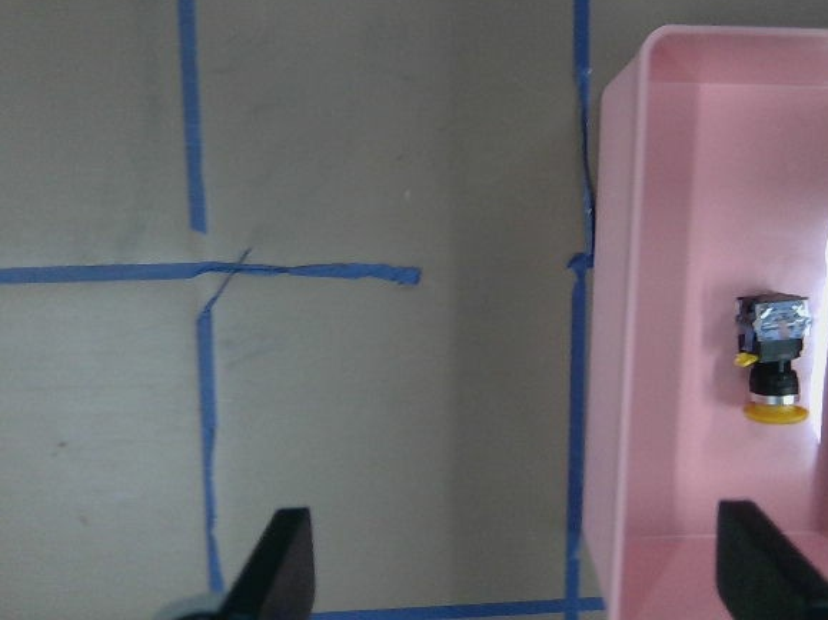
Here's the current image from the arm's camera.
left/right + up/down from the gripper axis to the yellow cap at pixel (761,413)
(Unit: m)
0.173 m to the right and 0.052 m down.
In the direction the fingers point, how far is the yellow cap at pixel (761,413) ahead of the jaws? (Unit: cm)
About 24.9 cm.
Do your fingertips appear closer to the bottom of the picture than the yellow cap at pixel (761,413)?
Yes.
